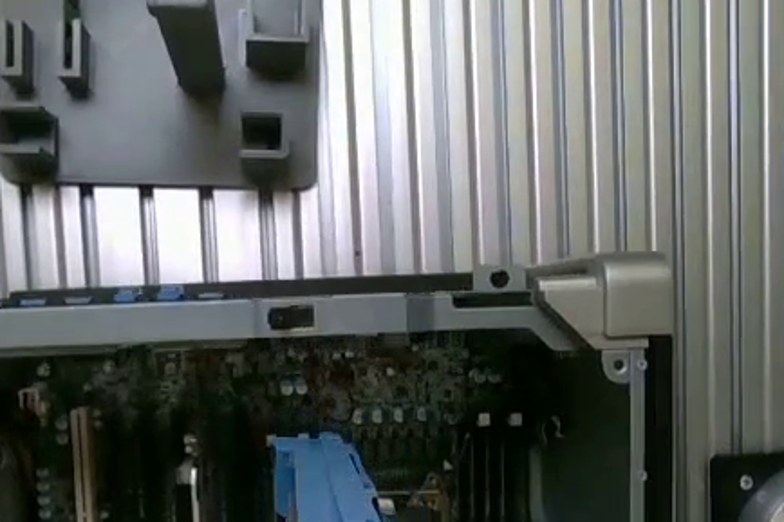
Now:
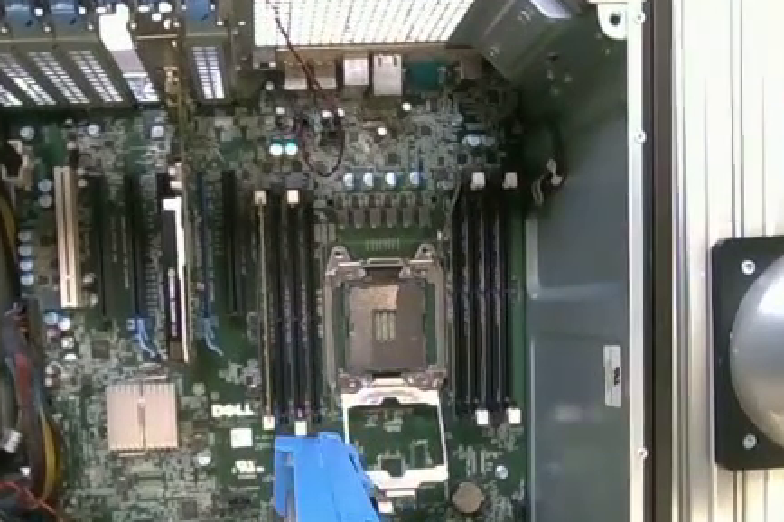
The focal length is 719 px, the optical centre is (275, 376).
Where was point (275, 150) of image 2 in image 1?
[286, 389]
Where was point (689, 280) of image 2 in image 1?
[688, 499]
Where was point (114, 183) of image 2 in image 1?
[129, 418]
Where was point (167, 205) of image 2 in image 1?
[183, 471]
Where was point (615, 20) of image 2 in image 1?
[618, 365]
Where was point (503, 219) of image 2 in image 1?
[507, 452]
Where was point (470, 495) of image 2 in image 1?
out of view
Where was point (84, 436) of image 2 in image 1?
out of view
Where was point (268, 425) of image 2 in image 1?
out of view
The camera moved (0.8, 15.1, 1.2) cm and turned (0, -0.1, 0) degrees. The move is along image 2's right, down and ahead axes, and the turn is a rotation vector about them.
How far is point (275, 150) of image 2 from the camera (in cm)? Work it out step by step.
In image 1: (286, 389)
Lens distortion: small
Corrected for the turn = (286, 389) rotated by (0, 0.1, 0) degrees = (287, 389)
Disparity in y = 389 - 150 = 239 px
Pixels from centre = 389 - 376 = 13 px
Depth = (focal length * move down - pixels from centre * move ahead) / disparity = (719 * 15.1 - 13 * 1.2) / 239 = (10856.9 - 15.6) / 239 = 10841.3 / 239 = 45.4 cm
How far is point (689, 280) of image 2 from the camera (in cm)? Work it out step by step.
In image 1: (688, 499)
Lens distortion: small
Corrected for the turn = (688, 499) rotated by (0, 0.1, 0) degrees = (690, 499)
Disparity in y = 499 - 280 = 219 px
Pixels from centre = 499 - 376 = 123 px
Depth = (focal length * move down - pixels from centre * move ahead) / disparity = (719 * 15.1 - 123 * 1.2) / 219 = (10856.9 - 147.6) / 219 = 10709.3 / 219 = 48.9 cm
